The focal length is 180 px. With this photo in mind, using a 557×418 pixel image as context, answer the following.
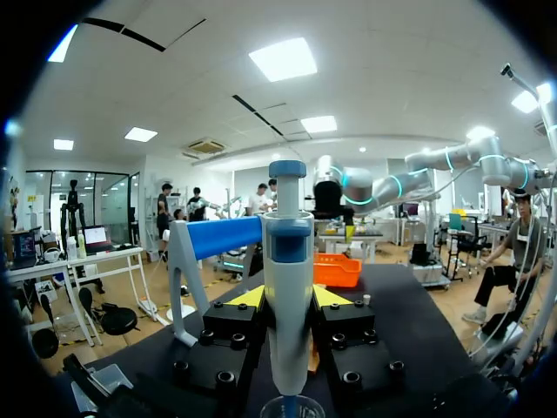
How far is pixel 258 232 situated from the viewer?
0.490m

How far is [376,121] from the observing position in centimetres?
282.5

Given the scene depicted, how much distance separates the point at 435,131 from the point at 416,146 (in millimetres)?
813

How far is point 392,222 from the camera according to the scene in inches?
182.53

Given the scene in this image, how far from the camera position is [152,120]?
2.156 meters

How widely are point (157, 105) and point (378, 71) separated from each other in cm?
295.9

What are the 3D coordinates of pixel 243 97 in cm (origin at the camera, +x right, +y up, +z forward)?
(-61.4, 168.2, 214.6)

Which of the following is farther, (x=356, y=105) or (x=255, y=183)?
(x=255, y=183)

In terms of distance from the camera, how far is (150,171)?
3.683 m

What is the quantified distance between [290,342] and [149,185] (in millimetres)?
5097

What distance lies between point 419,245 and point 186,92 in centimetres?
392.3

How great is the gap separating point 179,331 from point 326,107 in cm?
311.4

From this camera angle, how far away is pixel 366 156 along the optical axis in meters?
4.764

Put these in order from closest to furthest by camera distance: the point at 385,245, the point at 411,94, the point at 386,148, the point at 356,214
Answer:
the point at 356,214 < the point at 411,94 < the point at 386,148 < the point at 385,245

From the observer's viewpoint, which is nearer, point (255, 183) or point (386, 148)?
point (386, 148)

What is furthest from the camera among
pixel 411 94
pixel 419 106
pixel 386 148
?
pixel 386 148

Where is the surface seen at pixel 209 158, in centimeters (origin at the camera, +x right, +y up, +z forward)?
(-222.1, 171.0, 476.2)

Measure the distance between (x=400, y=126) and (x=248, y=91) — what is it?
9.456 feet

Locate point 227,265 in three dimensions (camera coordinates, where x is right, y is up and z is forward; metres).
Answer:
(-0.982, -0.781, 2.880)

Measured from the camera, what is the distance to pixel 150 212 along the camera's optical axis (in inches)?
143.92

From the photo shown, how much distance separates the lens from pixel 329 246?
6.674ft

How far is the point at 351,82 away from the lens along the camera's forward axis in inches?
70.00

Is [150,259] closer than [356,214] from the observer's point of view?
No
